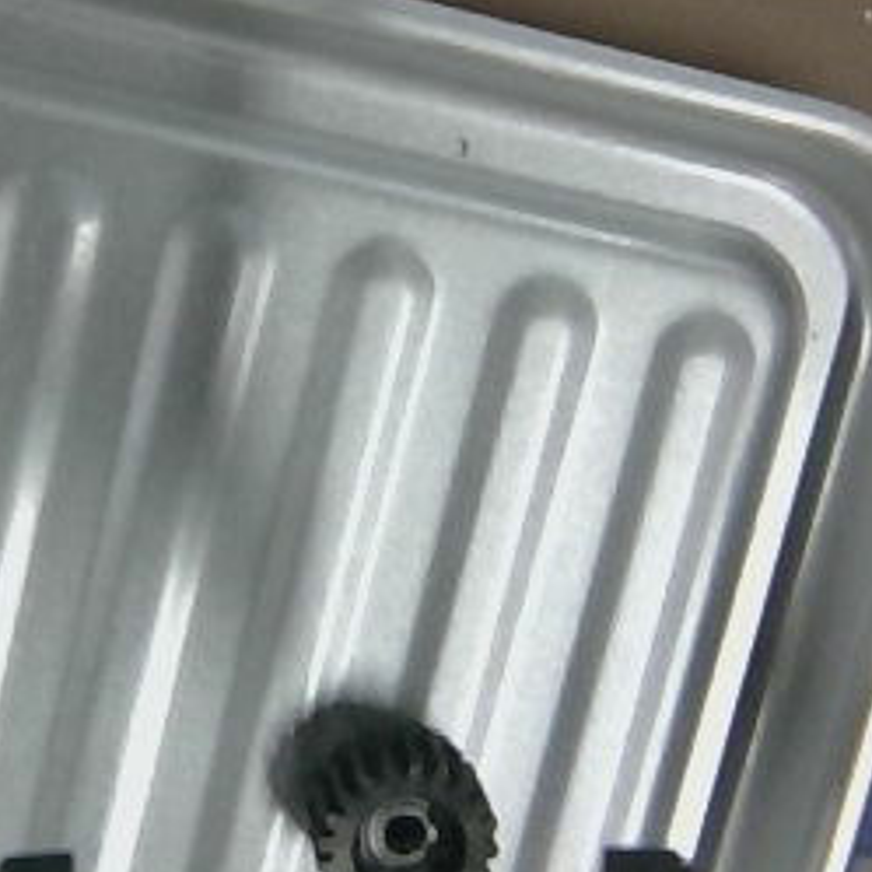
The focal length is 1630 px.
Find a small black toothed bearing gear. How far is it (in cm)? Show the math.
Position in the image: (386, 793)
Endpoints: (316, 847), (468, 768)
Apparent size = √((468 - 316)² + (847 - 768)²) = 171 px
Actual size ≈ 2.0 cm
Distance = focal length · actual size / apparent size = 1630 · 2.0 / 171 = 19.1 cm
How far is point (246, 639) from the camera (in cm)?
19.6
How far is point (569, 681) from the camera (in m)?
0.20
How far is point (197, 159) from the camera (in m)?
0.19
